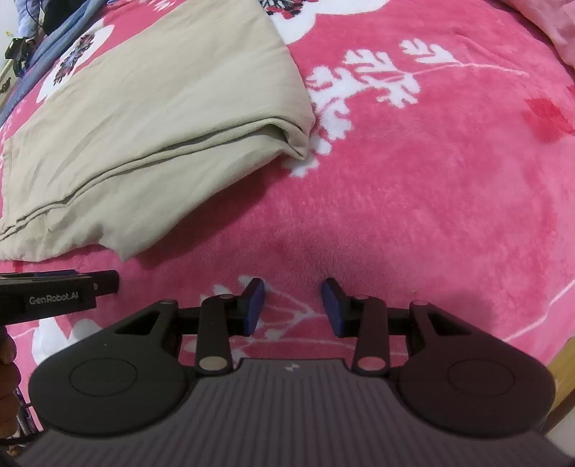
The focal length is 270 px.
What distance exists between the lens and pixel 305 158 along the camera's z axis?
14.9 centimetres

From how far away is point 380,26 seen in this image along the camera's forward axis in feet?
0.540

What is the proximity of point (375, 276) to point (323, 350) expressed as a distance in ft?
0.156

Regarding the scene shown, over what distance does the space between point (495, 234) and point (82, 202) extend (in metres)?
0.283

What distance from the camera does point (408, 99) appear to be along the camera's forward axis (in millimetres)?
147

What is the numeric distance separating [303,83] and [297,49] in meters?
0.040

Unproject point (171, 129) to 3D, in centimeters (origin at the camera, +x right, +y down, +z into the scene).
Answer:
(-8.0, -6.7, 15.5)

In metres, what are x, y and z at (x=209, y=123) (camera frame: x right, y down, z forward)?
(-0.050, -0.065, 0.147)

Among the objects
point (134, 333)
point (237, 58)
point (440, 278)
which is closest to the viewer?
point (134, 333)

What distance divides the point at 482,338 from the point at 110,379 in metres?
0.101

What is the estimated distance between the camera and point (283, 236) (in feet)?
0.470

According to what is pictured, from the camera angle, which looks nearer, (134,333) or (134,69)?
(134,333)

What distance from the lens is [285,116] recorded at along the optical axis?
137 millimetres

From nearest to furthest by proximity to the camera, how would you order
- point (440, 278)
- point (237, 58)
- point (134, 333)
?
1. point (134, 333)
2. point (440, 278)
3. point (237, 58)

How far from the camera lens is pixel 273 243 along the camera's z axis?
14.4 centimetres

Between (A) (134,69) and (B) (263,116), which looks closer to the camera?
(B) (263,116)

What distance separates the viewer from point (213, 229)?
0.496ft

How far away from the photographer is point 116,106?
17.6 cm

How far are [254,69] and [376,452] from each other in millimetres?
199

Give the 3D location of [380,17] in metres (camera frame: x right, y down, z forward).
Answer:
(0.077, -0.185, 0.167)

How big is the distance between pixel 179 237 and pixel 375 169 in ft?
0.402

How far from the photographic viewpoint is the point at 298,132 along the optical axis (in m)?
0.137
